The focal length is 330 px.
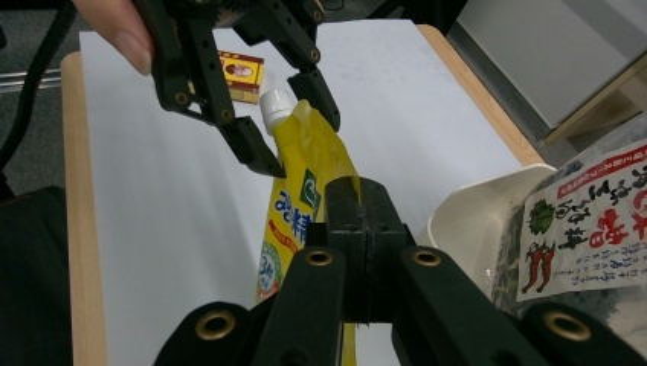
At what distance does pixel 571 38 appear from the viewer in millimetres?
1204

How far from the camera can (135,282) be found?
0.280m

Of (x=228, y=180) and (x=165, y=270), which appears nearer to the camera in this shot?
(x=165, y=270)

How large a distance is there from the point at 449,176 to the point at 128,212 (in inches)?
13.99

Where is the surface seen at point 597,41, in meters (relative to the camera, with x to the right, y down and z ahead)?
(0.951, -0.488, 1.141)

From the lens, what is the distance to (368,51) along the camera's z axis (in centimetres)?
51.0

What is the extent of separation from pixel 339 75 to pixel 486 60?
4.425 ft

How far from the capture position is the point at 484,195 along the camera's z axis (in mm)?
323

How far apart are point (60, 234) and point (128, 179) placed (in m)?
0.087

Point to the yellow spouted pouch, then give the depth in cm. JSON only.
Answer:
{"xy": [305, 199], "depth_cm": 17.0}

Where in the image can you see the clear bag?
(586, 229)

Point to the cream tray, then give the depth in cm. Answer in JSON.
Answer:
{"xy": [466, 221], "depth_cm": 36.8}

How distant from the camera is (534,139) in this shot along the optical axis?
1400 mm

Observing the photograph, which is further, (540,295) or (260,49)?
(260,49)

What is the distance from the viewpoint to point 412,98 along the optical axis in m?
0.473

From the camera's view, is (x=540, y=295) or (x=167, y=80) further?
(x=540, y=295)

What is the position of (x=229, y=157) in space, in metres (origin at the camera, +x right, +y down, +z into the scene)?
(-0.102, -0.027, 0.363)

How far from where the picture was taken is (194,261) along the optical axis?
0.299 metres

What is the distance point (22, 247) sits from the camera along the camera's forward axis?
12.28 inches

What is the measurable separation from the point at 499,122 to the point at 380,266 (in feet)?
1.693
